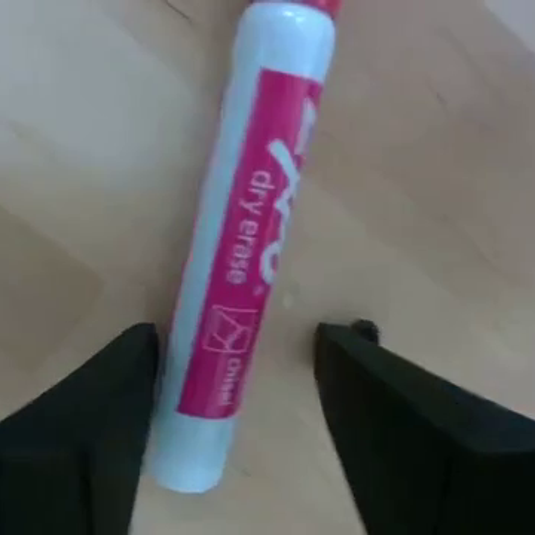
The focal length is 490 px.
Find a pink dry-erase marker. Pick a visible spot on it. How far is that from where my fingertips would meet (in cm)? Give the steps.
Where the fingertips would meet: pixel (243, 345), depth ≈ 10.9 cm
Pink dry-erase marker: pixel (283, 51), depth ≈ 8.1 cm
Forward = object depth - fingertip depth = 8.1 - 10.9 = -2.8 cm
Right of the fingertips ≈ 0.4 cm
Down from the fingertips ≈ -5.4 cm
Total distance = √(forward² + right² + down²) = √((-2.8)² + 0.4² + (-5.4)²) = 6.1 cm
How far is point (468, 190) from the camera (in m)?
0.094
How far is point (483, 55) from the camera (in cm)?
8.7
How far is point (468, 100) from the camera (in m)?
0.090
